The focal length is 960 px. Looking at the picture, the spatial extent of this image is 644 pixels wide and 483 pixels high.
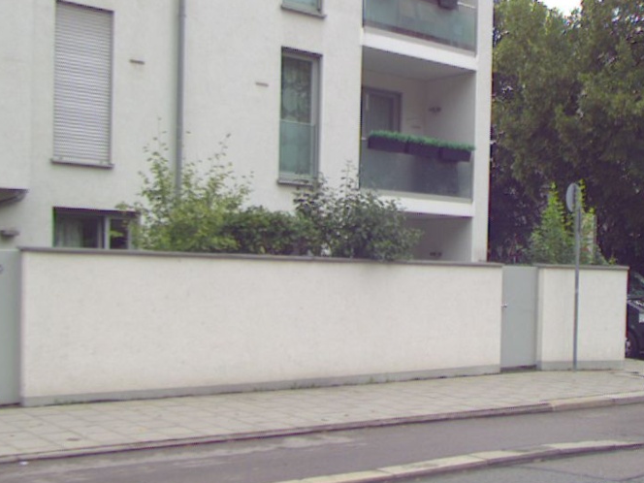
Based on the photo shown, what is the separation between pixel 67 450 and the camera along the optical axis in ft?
26.2

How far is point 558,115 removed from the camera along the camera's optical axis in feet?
89.4

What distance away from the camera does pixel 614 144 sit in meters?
25.1

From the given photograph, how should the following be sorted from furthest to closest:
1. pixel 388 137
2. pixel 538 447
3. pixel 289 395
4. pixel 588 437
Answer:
pixel 388 137, pixel 289 395, pixel 588 437, pixel 538 447

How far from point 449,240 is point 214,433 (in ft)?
39.0

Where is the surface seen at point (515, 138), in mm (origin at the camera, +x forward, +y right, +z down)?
(27588, 5566, -2839)

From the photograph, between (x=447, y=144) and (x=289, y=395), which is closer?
(x=289, y=395)

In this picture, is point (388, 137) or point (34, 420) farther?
point (388, 137)

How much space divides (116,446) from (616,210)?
73.6 ft

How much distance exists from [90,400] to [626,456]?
5.62m

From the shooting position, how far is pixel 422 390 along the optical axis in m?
12.4

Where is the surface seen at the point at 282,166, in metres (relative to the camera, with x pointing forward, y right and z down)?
(16.86, -0.68, -1.24)

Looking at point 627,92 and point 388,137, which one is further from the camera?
point 627,92

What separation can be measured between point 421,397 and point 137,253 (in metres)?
3.79

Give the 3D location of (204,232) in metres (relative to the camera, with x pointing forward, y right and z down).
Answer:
(11.61, -1.41, -0.10)

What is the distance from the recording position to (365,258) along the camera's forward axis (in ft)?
43.0

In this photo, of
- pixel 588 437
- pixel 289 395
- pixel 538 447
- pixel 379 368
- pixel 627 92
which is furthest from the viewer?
pixel 627 92

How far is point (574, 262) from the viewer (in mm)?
16016

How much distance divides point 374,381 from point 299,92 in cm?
620

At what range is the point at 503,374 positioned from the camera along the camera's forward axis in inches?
564

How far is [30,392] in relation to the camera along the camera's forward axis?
1013 centimetres

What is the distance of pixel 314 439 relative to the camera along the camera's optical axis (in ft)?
29.9

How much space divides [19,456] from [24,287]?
111 inches
